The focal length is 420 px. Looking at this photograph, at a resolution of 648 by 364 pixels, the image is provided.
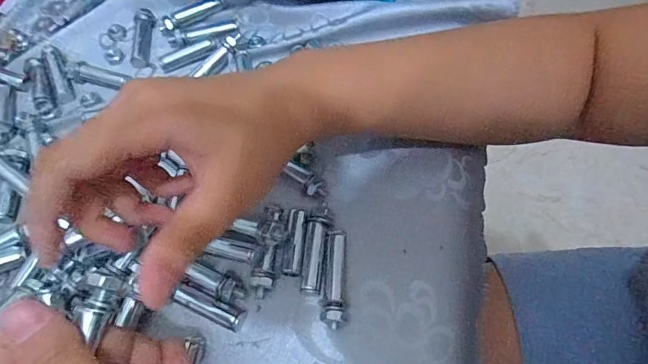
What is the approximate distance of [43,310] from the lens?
0.148 metres

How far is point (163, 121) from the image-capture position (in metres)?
0.160

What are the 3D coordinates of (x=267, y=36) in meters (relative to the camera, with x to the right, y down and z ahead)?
(-0.044, -0.114, 0.332)

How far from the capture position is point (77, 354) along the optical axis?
0.471ft

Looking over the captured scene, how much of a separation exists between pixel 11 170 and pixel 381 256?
244 mm

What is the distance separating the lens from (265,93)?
0.625 feet

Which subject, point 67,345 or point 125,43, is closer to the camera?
point 67,345

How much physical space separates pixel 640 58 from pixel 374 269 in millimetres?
202

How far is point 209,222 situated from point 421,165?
15.2 cm

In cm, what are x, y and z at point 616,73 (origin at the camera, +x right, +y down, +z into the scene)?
(18.0, -6.7, 26.1)

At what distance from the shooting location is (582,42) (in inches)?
10.40

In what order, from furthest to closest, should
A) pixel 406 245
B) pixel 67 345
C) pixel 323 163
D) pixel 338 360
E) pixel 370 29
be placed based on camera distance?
pixel 370 29 > pixel 323 163 > pixel 406 245 > pixel 338 360 > pixel 67 345

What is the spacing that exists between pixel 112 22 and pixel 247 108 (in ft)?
0.795

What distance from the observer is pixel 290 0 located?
34.6 centimetres

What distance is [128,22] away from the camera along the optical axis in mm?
350

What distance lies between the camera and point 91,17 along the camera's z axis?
0.353 meters

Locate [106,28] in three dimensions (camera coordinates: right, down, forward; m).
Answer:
(-0.178, -0.126, 0.348)

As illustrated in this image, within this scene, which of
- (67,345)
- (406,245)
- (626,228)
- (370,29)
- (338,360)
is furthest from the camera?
(626,228)

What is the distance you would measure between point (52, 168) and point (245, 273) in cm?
11.5

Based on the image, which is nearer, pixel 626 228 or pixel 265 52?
pixel 265 52

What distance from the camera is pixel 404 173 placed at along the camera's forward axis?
0.888 ft

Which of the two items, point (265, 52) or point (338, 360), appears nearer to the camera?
point (338, 360)

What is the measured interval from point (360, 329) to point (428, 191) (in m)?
0.093
